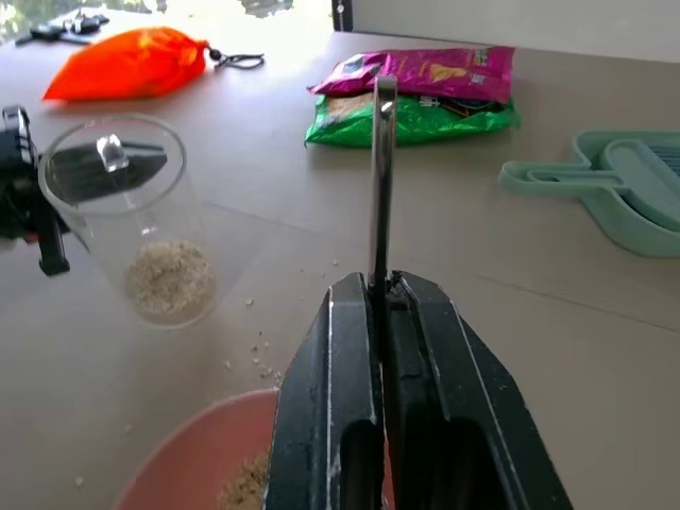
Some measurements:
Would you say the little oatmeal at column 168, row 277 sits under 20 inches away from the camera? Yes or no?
Yes.

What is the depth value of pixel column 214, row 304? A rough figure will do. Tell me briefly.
I'd say 12 inches.

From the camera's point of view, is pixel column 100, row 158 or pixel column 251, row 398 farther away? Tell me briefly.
Pixel column 100, row 158 is the more distant one.

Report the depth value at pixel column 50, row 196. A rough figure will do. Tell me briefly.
Maybe 8 inches.

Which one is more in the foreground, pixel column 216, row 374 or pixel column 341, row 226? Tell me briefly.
Closer: pixel column 216, row 374

